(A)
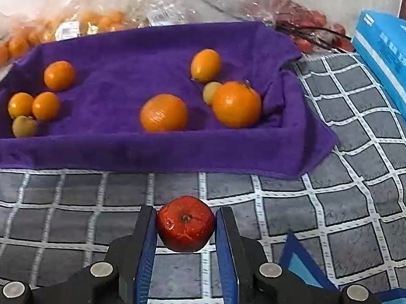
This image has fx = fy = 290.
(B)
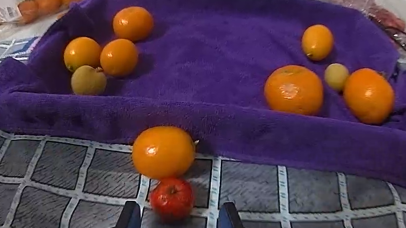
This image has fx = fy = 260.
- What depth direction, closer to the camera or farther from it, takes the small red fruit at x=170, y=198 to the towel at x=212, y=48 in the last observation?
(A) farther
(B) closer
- A
